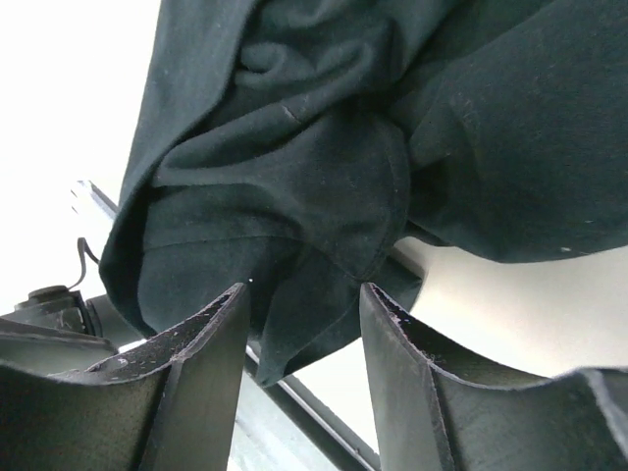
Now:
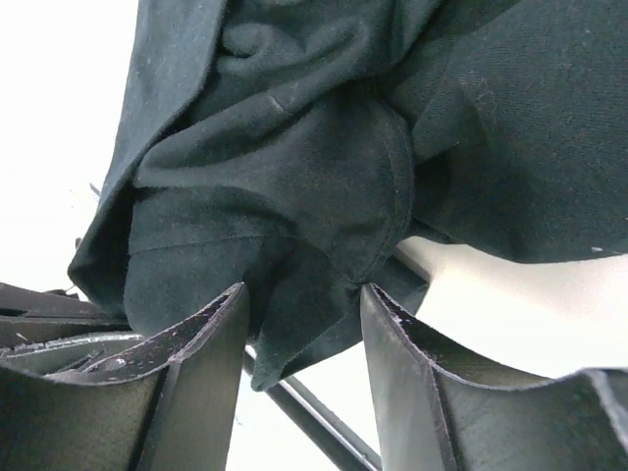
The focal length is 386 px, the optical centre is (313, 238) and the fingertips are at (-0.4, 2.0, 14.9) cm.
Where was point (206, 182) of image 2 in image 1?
[222, 184]
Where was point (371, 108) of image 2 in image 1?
[372, 120]
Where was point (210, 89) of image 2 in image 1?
[227, 99]
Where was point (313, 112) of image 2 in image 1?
[321, 121]
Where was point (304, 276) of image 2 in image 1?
[307, 276]
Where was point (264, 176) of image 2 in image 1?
[273, 178]
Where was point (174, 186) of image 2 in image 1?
[191, 186]
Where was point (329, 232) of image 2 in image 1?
[331, 233]
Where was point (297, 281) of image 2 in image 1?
[300, 280]
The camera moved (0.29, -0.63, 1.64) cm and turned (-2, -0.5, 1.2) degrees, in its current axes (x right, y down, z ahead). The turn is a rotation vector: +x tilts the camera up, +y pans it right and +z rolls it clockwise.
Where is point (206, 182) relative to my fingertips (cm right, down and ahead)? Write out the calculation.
Match in image 1: (222, 184)
Lens distortion: small
Corrected for the turn = (222, 184) rotated by (2, 0.5, -1.2) degrees = (224, 172)
Disparity in x = 224 - 206 = 18 px
Pixels from centre = 224 - 313 = -89 px
Depth = (focal length * move right - pixels from centre * move ahead) / disparity = (386 * 0.29 - (-89) * 1.64) / 18 = (111.94 - (-145.96)) / 18 = 257.9 / 18 = 14.3 cm
Right of the camera = (x - centre x) * depth / focal length = (206 - 313) * 14.3 / 386 = -4.0 cm
Down from the camera = (y - centre y) * depth / focal length = (182 - 238) * 14.3 / 386 = -2.1 cm
From the fingertips = (right, down, depth) - fingertips = (-4.0, -2.1, 14.3) - (-0.4, 2.0, 14.9) = (-3.6, -4.1, -0.6) cm
Would the fingertips close on that exact spot? no
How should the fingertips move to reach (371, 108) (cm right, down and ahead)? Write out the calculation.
Match in image 1: (372, 120)
Lens distortion: small
Corrected for the turn = (372, 120) rotated by (2, 0.5, -1.2) degrees = (373, 104)
Disparity in y = 104 - 108 = -4 px, too small to triangulate
Depth by eye ≈ 13.5 cm
Right of the camera = (x - centre x) * depth / focal length = (371 - 313) * 13.5 / 386 = 2.0 cm
Down from the camera = (y - centre y) * depth / focal length = (108 - 238) * 13.5 / 386 = -4.5 cm
From the fingertips = (right, down, depth) - fingertips = (2.0, -4.5, 13.5) - (-0.4, 2.0, 14.9) = (2.4, -6.5, -1.4) cm
Would the fingertips close on that exact spot? no
